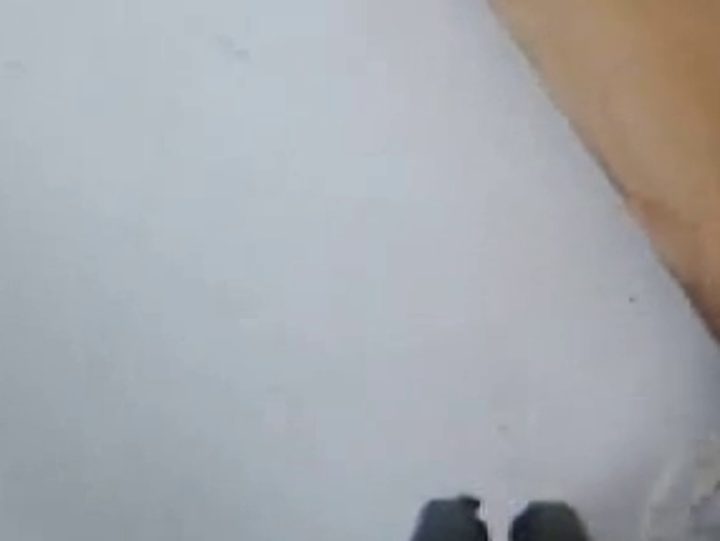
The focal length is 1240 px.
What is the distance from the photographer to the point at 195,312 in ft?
0.49

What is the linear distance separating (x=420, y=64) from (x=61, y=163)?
0.146 feet

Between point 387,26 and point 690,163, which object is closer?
point 690,163

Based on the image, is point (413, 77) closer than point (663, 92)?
No

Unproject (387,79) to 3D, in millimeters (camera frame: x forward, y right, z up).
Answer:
(153, 3, 24)

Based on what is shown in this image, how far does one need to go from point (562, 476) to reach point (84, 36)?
0.257ft

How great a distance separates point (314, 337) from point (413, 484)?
0.02 m

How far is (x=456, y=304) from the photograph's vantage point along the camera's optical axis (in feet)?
0.49

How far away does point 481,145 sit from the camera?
15.2cm

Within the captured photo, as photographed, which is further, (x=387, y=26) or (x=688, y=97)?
(x=387, y=26)

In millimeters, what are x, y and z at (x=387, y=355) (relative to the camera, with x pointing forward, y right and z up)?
(148, 3, -10)

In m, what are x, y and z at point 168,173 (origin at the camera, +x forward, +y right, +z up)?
(0.153, -0.023, 0.012)

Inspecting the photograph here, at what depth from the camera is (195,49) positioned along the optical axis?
155 mm

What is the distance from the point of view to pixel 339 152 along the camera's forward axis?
0.499 feet

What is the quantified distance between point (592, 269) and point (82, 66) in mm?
66

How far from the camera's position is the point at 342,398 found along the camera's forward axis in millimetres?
148

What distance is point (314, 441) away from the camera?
147mm

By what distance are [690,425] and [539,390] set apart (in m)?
0.02

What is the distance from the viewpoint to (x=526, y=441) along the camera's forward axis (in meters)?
0.15

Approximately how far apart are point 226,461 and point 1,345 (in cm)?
2.9

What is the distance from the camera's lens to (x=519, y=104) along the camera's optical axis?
152 mm
